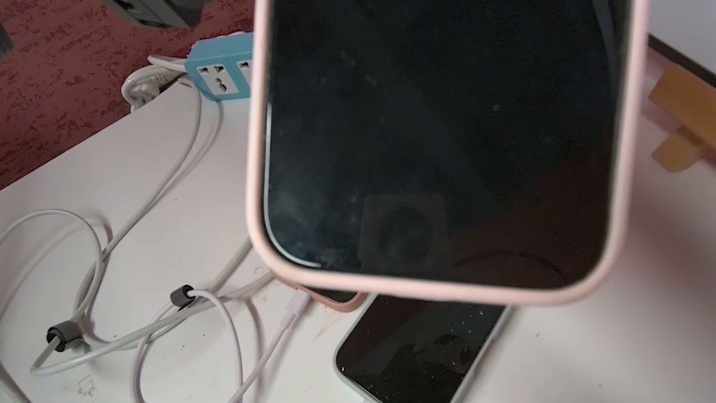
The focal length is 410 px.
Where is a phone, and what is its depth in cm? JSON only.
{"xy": [445, 90], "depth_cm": 7.8}
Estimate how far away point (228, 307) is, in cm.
28.7
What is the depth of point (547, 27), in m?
0.075
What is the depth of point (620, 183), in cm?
7.3
